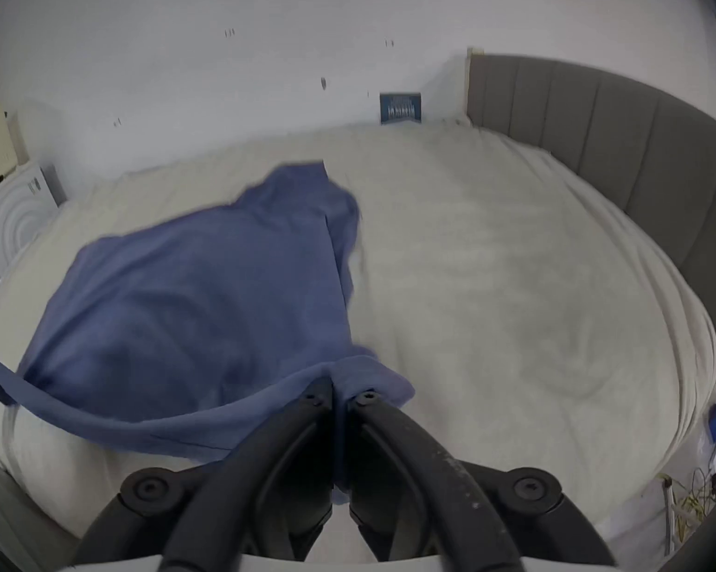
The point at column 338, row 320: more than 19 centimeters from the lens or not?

yes

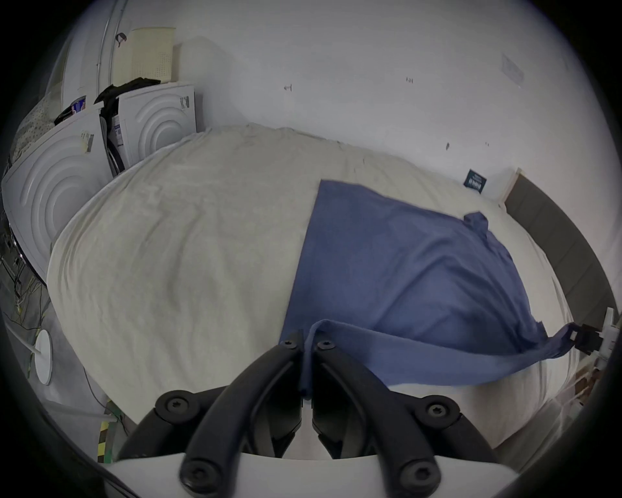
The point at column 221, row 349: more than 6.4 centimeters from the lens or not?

yes

